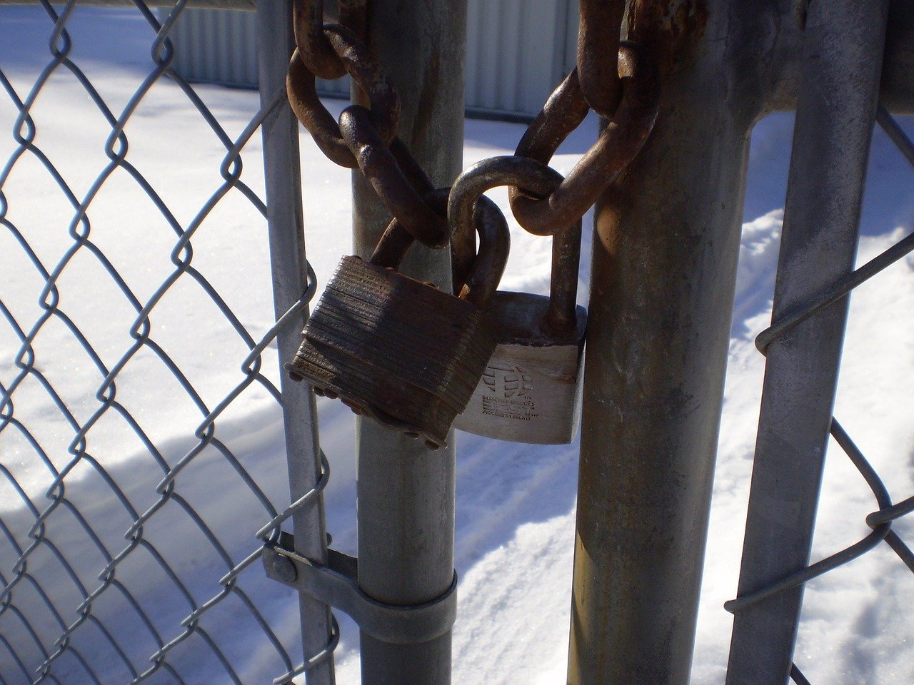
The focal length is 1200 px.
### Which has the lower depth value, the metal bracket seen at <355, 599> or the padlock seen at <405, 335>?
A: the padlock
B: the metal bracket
A

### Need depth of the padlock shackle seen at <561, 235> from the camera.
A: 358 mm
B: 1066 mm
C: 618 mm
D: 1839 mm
A

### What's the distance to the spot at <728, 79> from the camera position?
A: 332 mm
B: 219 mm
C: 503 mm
A

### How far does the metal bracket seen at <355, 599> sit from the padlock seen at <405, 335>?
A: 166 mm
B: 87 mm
A

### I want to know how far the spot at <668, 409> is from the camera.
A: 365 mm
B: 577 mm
A

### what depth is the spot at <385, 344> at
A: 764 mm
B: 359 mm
B

